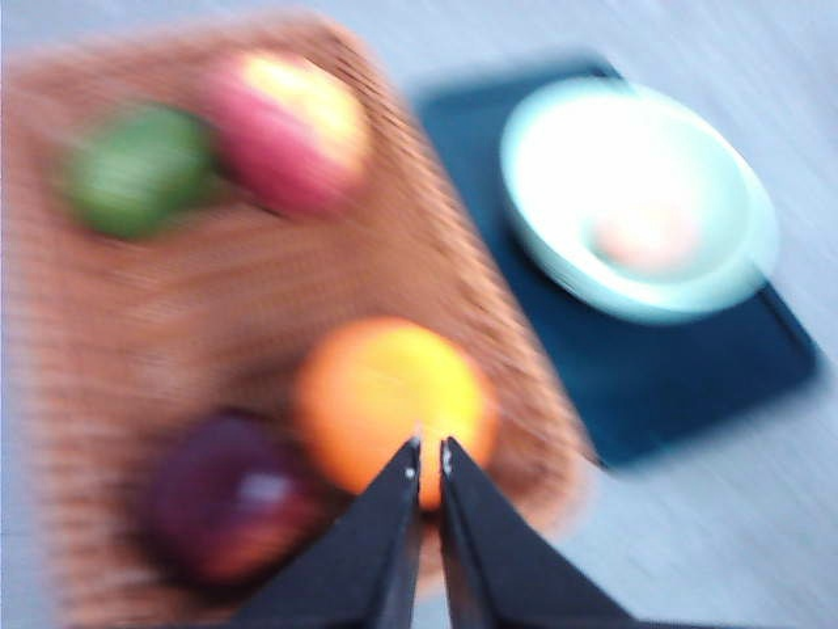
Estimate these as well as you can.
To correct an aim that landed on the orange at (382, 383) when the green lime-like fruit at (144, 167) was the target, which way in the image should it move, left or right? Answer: Left.
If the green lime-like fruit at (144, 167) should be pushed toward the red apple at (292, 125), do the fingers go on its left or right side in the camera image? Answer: Left.
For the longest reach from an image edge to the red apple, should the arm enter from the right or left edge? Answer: Right.
